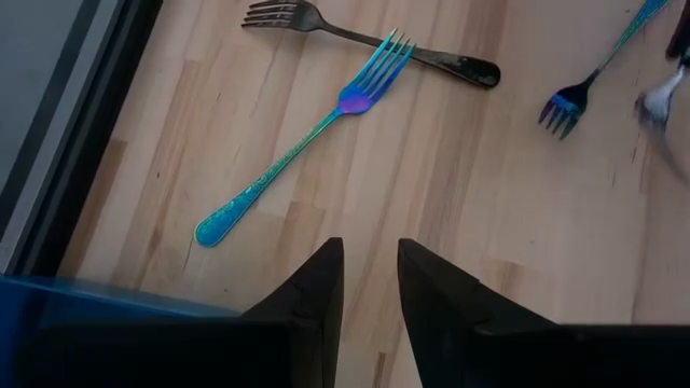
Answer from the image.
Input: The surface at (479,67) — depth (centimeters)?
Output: About 25.3 cm
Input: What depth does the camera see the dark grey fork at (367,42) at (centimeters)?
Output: About 26.5 cm
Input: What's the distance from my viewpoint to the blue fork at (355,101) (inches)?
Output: About 10.1 in
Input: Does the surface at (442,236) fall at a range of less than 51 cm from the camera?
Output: Yes
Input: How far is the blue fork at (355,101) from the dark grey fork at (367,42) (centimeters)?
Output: About 5.0 cm
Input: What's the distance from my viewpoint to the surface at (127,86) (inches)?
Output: About 10.9 in
